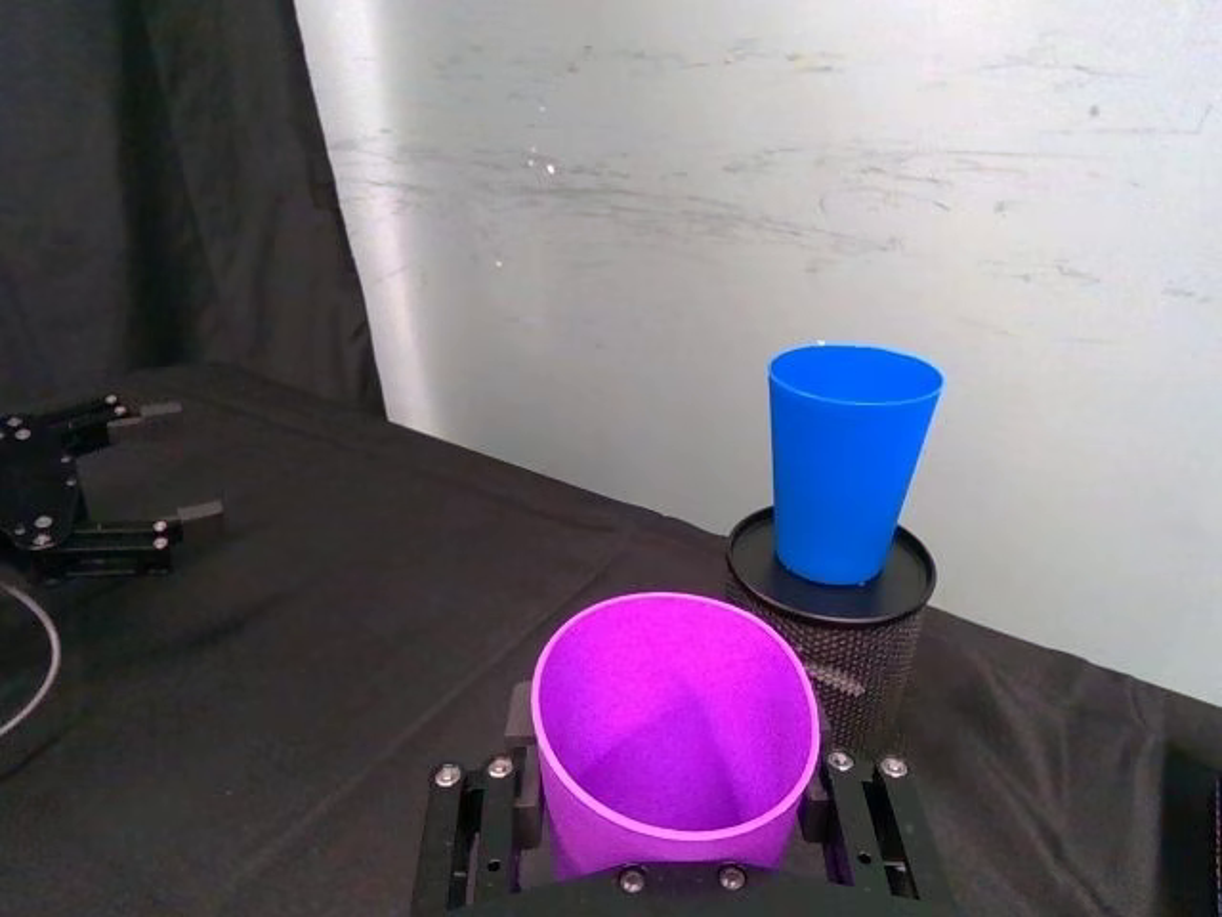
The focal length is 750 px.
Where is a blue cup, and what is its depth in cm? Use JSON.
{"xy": [850, 405], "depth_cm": 25.3}
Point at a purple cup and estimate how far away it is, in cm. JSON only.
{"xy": [673, 705], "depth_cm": 16.7}
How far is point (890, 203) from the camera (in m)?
0.635
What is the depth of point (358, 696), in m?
0.376
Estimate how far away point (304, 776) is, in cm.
33.3
